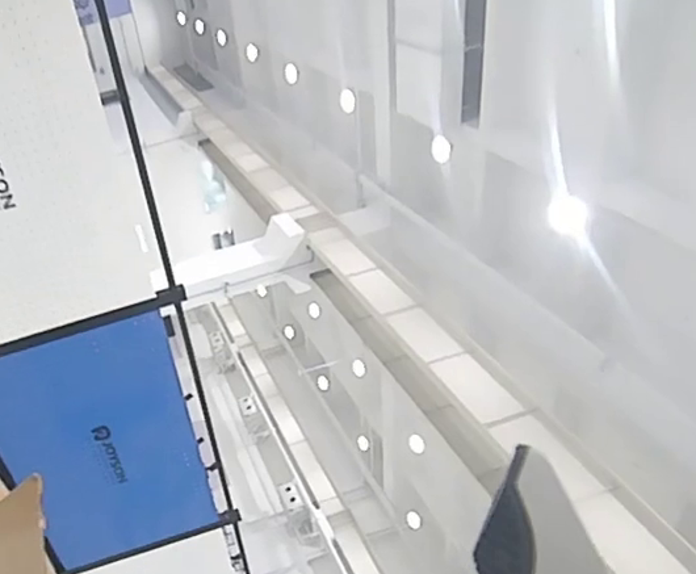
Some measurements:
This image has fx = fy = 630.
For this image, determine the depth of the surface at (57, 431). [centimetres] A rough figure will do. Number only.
272
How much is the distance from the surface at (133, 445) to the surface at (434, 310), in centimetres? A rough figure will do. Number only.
975
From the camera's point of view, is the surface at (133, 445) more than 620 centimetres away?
no
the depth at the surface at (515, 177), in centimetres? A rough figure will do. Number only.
1087
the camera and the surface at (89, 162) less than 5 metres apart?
yes
